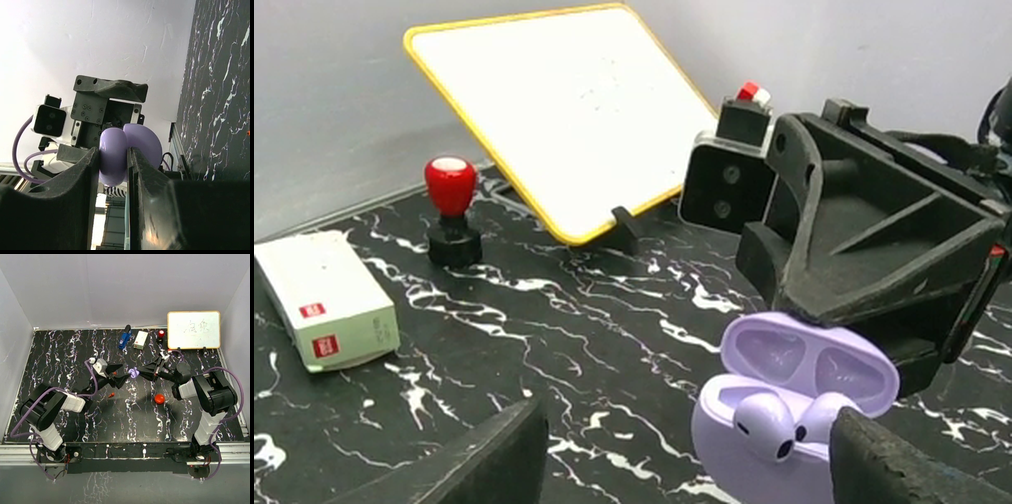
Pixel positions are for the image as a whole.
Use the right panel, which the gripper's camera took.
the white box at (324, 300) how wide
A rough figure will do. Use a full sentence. The white box at (324, 300) measures 6 centimetres across.
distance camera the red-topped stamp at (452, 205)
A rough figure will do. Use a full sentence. The range from the camera to the red-topped stamp at (452, 205) is 48 centimetres.
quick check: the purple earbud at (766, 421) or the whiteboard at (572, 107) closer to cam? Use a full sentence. The purple earbud at (766, 421) and the whiteboard at (572, 107) differ in depth, and the closer of them is the purple earbud.
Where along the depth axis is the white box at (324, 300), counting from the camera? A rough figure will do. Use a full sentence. From the viewpoint of this photo, the white box at (324, 300) is 39 centimetres away.
